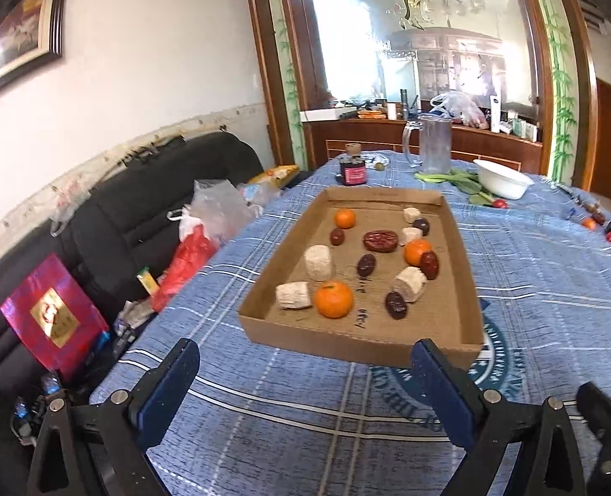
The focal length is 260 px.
Taking depth into account, the spot at <234, 165> and the cardboard tray at <461, 277> are 1249 millimetres apart.
When the cardboard tray at <461, 277> and the spot at <234, 165> are compared by camera distance, the farther is the spot at <234, 165>.
From the lens, the spot at <95, 215> is about 742 millimetres away.
The estimated depth of the spot at <316, 332> from the camera is 185 millimetres.
The distance from the camera to the spot at <223, 388> is 180 millimetres.
